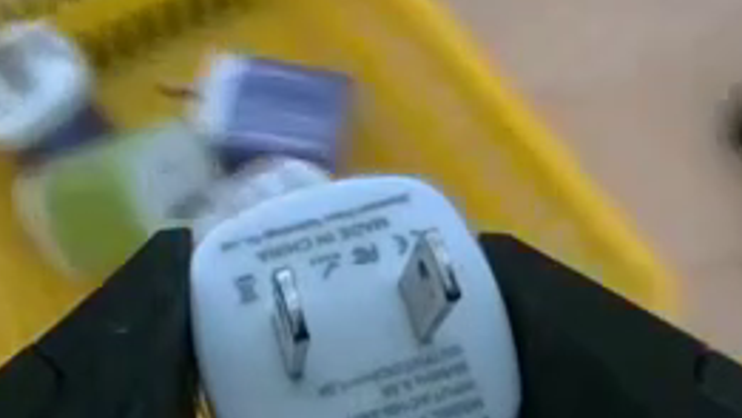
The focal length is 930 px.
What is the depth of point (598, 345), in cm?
7.6
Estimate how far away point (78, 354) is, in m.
0.07
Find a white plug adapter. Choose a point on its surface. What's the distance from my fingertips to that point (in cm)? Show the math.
Where the fingertips would meet: at (331, 265), depth ≈ 11.0 cm
White plug adapter: at (345, 328), depth ≈ 8.5 cm
Ahead = object depth − fingertip depth = 8.5 − 11.0 = -2.5 cm
Right of the fingertips ≈ -0.1 cm
Down from the fingertips ≈ 0.2 cm
Total distance = √(ahead² + right² + down²) = √((-2.5)² + (-0.1)² + 0.2²) = 2.5 cm
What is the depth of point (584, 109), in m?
0.23
